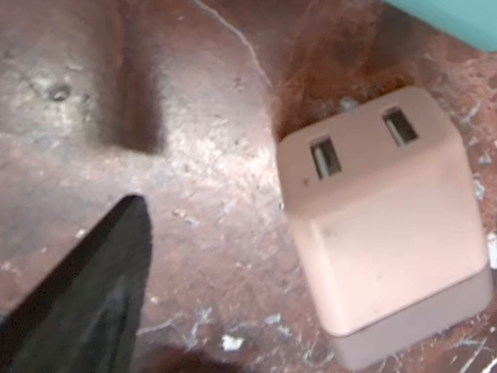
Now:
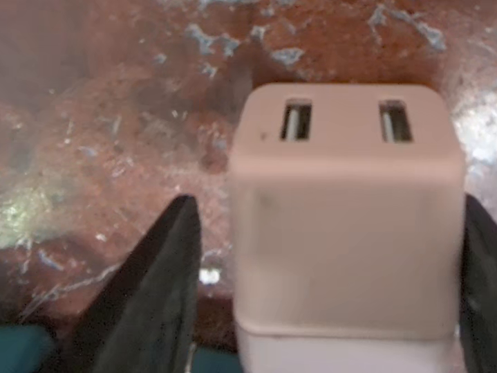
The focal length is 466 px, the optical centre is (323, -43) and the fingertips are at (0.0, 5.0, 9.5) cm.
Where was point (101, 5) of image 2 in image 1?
[274, 111]
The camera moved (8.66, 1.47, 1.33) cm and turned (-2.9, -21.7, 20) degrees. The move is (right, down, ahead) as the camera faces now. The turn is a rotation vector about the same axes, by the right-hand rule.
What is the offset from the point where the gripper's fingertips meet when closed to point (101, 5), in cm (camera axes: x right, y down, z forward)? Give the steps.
In image 1: (274, 111)
Lens distortion: small
Without the rotation = (274, 111) rotated by (2.9, 21.7, -20) degrees = (505, 69)
Parallax in x = 505 - 101 = 404 px
Pixels from centre = 505 - 323 = 182 px
Depth = (focal length · move right - pixels from centre · move ahead) / parallax = (466 · 8.66 - 182 · 1.33) / 404 = (4035.56 - 242.06) / 404 = 3793.5 / 404 = 9.4 cm
Right of the camera = (x - centre x) · depth / focal length = (101 - 323) · 9.4 / 466 = -4.5 cm
Down from the camera = (y - centre y) · depth / focal length = (5 - (-43)) · 9.4 / 466 = 1.0 cm
From the fingertips = (right, down, depth) - fingertips = (-4.5, 1.0, 9.4) - (0.0, 5.0, 9.5) = (-4.5, -4.0, -0.1) cm
Between the fingers? no
